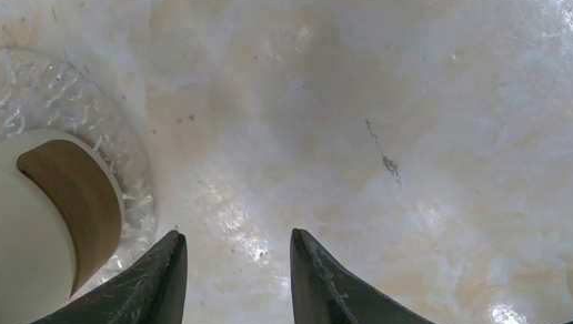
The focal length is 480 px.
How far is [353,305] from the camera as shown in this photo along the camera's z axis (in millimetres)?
88

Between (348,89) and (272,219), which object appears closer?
(348,89)

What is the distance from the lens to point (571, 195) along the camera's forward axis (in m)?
0.16

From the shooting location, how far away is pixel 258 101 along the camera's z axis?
0.573 ft

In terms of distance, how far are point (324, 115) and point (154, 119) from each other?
2.64 inches

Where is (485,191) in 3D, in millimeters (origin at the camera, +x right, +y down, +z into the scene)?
(68, 10, 168)

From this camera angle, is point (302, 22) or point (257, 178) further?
point (257, 178)

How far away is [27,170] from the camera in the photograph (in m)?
0.16

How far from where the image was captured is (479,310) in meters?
0.19

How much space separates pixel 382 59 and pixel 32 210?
4.96 inches

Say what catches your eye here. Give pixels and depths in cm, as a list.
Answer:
- tray [2,91]: 19.6 cm

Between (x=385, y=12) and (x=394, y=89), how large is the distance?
0.081 feet

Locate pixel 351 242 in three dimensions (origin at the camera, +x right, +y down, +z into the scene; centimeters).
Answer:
(2.5, 3.1, 18.7)

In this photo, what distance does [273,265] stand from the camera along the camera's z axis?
0.20 m

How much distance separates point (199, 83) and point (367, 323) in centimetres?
12.1

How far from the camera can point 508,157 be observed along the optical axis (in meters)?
0.16

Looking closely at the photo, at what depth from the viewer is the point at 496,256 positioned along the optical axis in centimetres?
17.6
